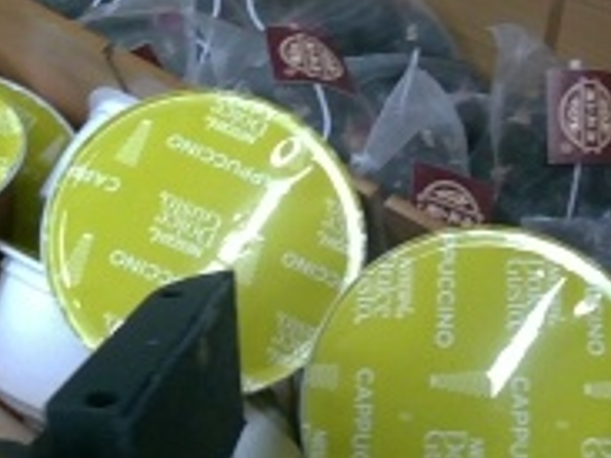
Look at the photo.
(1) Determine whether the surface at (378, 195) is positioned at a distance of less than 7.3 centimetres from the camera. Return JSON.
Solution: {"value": false}
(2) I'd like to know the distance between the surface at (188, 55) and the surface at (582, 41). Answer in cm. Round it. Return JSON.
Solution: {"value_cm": 9}
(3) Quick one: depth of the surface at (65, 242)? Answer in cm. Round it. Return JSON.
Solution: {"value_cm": 13}
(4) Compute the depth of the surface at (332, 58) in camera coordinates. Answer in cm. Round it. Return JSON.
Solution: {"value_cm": 18}
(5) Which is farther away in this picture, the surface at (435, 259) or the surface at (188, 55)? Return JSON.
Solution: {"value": "surface at (188, 55)"}
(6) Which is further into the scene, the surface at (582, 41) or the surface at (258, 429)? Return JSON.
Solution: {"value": "surface at (582, 41)"}
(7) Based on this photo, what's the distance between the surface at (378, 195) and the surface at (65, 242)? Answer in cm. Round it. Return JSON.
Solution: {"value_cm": 5}
